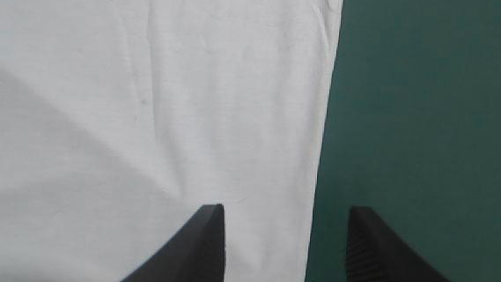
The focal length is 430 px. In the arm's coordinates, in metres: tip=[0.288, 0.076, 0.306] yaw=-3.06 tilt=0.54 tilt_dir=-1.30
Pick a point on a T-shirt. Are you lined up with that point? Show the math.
T-shirt: at (167, 56)
Going straight down, the gripper lands at: (312, 211)
Error right in the image ≈ -0.121 m
Error up in the image ≈ 0.124 m
Image right, in the arm's axes = (cos(yaw), sin(yaw)) = (cos(-3.06), sin(-3.06)) = (-0.997, -0.082)
Image up, in the arm's axes = (-sin(yaw), cos(yaw)) = (0.082, -0.997)
Move = error right * image right + error up * image up = -0.121 * (-0.997, -0.082) + 0.124 * (0.082, -0.997) = (0.131, -0.114) m
Goal = tip + move = (0.288, 0.076) + (0.131, -0.114) = (0.419, -0.038) m
Length of the move = sqrt(0.131^2 + (-0.114)^2) = 0.174 m
Lined up (within 0.02 m)? 0.174 >= 0.02, so no
